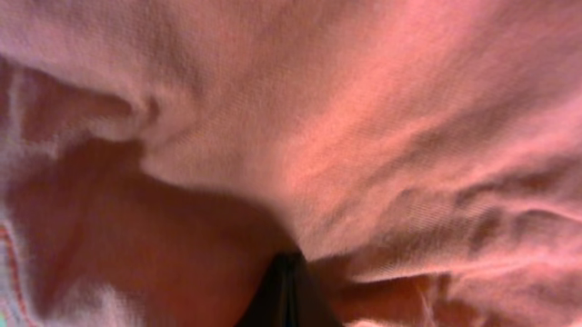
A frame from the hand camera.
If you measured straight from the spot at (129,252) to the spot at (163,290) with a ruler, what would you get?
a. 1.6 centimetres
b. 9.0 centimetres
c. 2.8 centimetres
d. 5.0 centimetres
a

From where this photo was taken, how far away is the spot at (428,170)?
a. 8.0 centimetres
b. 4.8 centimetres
a

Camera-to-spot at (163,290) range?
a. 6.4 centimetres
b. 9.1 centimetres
b

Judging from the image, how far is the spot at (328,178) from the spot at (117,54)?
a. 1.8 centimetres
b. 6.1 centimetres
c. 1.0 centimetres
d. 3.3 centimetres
b

